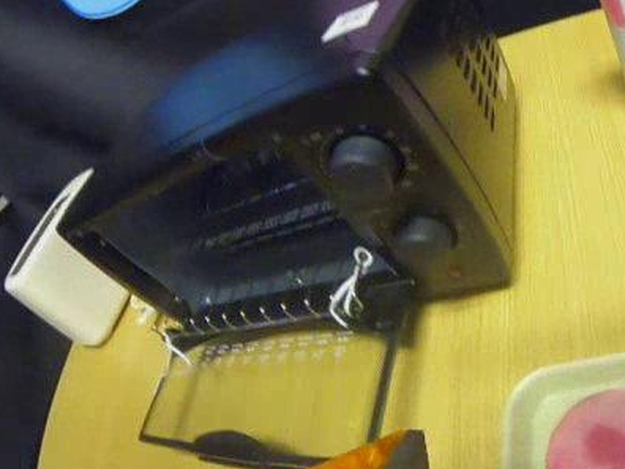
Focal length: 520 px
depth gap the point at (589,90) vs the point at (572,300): 0.131 meters
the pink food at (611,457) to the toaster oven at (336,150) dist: 0.224 meters
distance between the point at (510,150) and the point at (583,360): 0.195 meters
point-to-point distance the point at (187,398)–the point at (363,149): 0.348 meters
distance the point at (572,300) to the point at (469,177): 0.107 meters
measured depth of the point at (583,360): 0.242 meters
